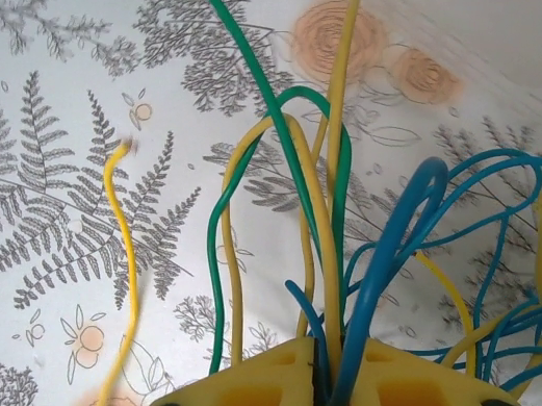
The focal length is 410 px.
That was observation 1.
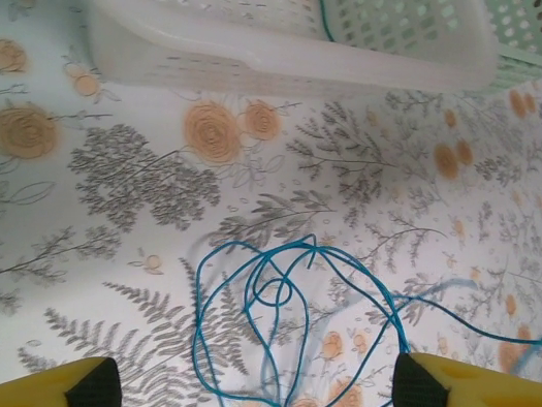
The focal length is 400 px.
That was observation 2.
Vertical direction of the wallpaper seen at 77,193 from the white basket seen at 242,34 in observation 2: down
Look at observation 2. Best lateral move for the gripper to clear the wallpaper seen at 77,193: right.
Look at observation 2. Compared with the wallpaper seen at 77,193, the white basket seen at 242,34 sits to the right in the photo.
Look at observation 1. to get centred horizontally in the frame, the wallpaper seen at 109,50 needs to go right.
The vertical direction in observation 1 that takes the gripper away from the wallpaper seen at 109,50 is down.
